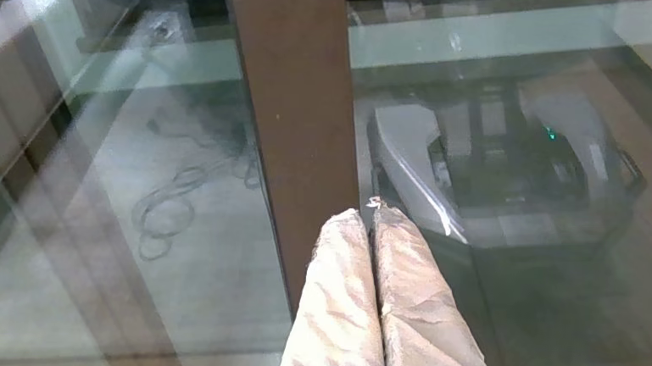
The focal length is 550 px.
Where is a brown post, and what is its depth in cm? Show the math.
Position in the image: (292, 98)
Edge pixels: (255, 129), (353, 110)
Apparent span = sqrt((353 - 255)^2 + (129 - 110)^2) = 100 px
Actual span ≈ 8.5 cm
Depth = focal length * actual span / apparent span = 550 * 8.5 / 100 = 46.8 cm
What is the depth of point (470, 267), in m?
0.67
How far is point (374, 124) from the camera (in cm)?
51.7
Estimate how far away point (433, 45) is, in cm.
46.8
